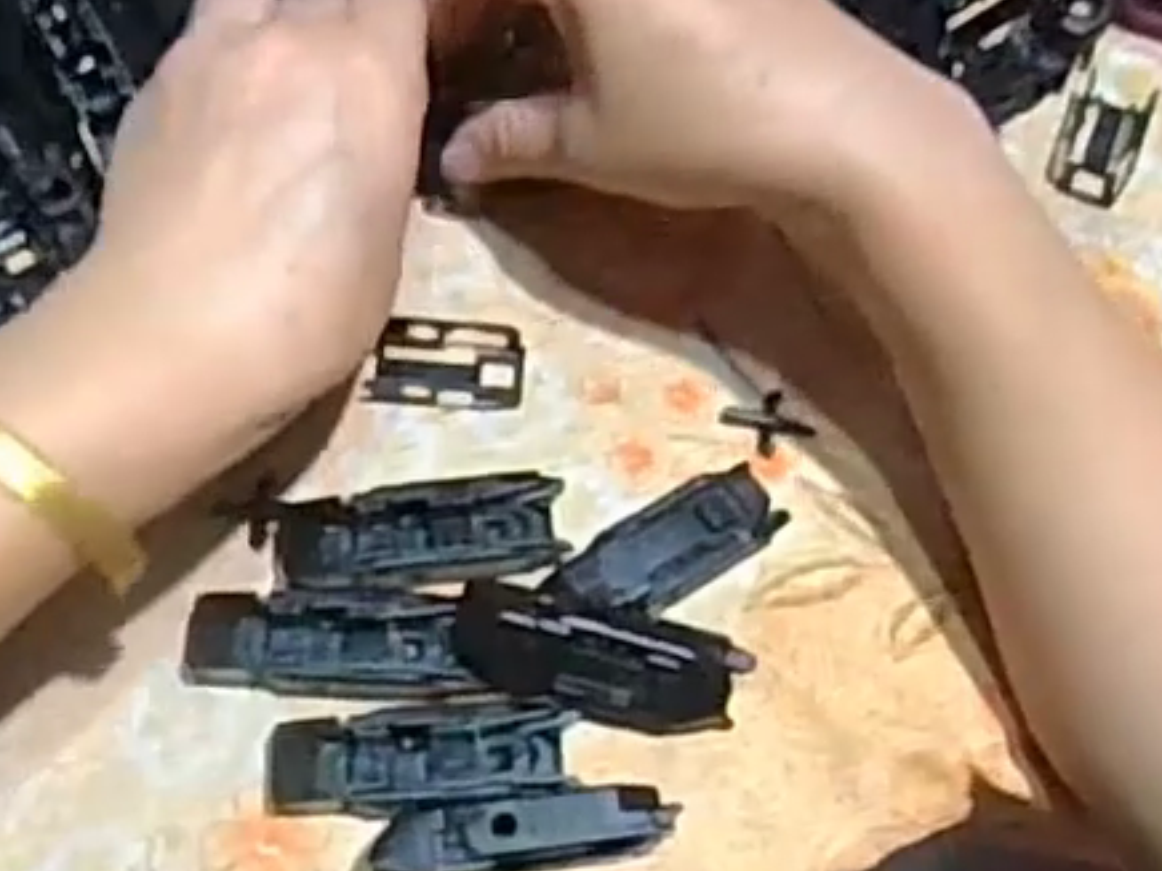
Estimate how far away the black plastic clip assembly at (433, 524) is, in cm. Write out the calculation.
Edges: (271, 557), (553, 517)
Physical span ≈ 6.9 cm
Span in the image = √((553 - 271)² + (557 - 517)²) = 285 px
Focal length ≈ 1520 px
Depth = focal length × physical span / span in the image = 1520 × 6.9 / 285 = 36.8 cm
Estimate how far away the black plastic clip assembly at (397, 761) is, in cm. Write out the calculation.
Edges: (264, 776), (563, 747)
Physical span ≈ 6.7 cm
Span in the image = √((563 - 264)² + (776 - 747)²) = 300 px
Depth = focal length × physical span / span in the image = 1520 × 6.7 / 300 = 33.9 cm
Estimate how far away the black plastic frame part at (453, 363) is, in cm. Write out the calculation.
Edges: (371, 359), (525, 371)
Physical span ≈ 4.0 cm
Span in the image = √((525 - 371)² + (371 - 359)²) = 154 px
Depth = focal length × physical span / span in the image = 1520 × 4.0 / 154 = 39.5 cm
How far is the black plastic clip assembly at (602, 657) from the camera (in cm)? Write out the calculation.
Edges: (453, 630), (733, 695)
Physical span ≈ 6.6 cm
Span in the image = √((733 - 453)² + (695 - 630)²) = 287 px
Depth = focal length × physical span / span in the image = 1520 × 6.6 / 287 = 35.0 cm
